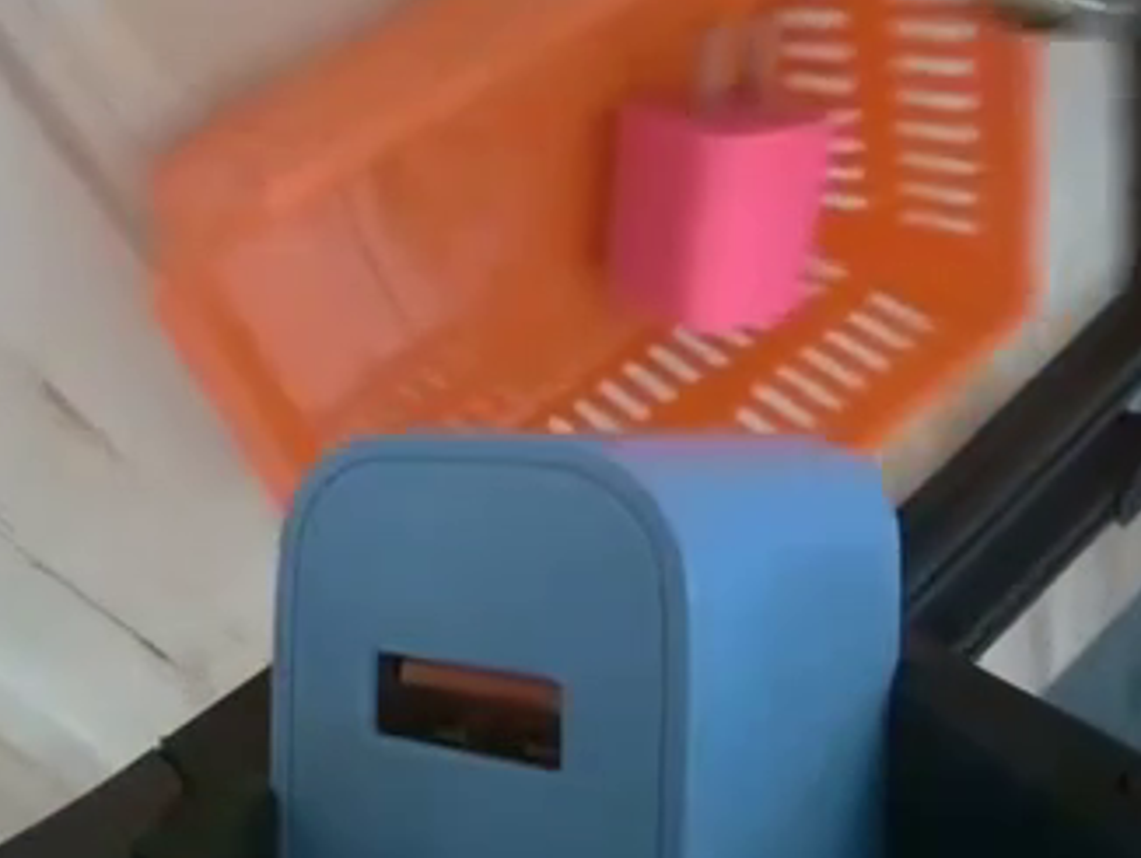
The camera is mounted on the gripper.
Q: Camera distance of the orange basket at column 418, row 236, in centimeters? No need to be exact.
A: 21
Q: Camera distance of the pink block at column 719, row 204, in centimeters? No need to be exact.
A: 21
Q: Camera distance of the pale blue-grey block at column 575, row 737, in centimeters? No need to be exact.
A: 7
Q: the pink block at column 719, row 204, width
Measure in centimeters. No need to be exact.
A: 4
